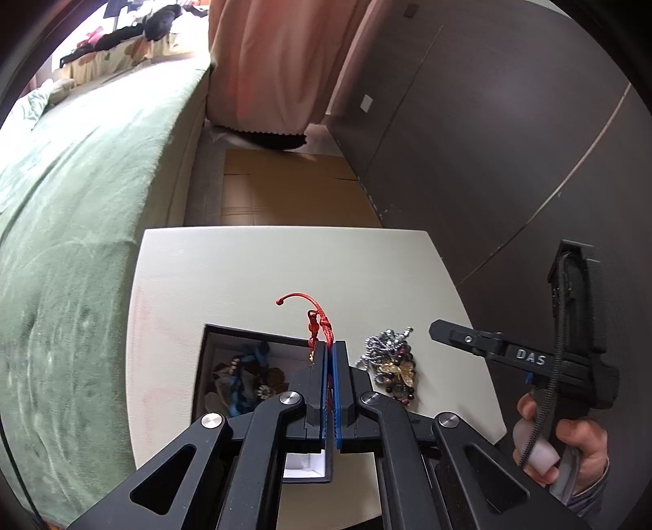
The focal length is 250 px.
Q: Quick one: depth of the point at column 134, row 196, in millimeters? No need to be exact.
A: 285
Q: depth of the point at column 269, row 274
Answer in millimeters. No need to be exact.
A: 281
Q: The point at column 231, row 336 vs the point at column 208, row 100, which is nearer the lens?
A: point at column 231, row 336
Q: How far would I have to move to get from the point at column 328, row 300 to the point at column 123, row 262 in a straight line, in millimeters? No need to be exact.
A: 260
